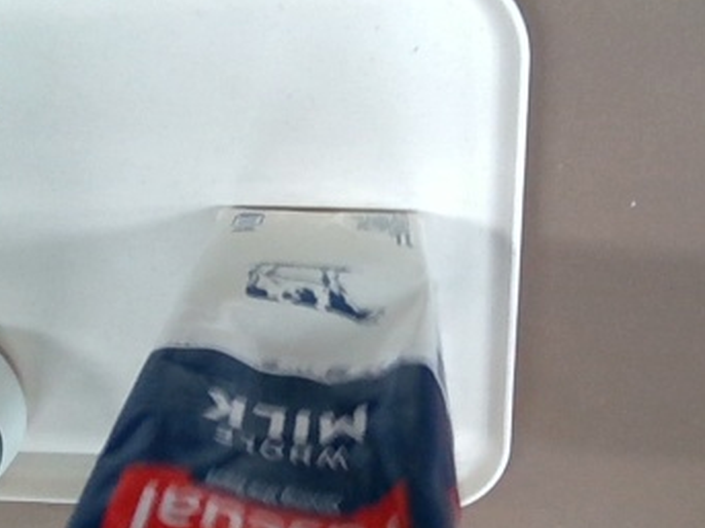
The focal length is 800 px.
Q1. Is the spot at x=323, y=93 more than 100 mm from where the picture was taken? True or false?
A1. True

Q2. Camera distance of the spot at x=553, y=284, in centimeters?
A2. The spot at x=553, y=284 sits about 30 cm away.

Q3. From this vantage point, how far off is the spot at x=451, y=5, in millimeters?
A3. Maybe 256 mm.

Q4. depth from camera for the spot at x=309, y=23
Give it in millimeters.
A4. About 263 mm from the camera.

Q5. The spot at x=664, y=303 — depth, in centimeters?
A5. 30 cm or so.

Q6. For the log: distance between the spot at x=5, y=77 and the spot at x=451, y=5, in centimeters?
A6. Around 16 cm.

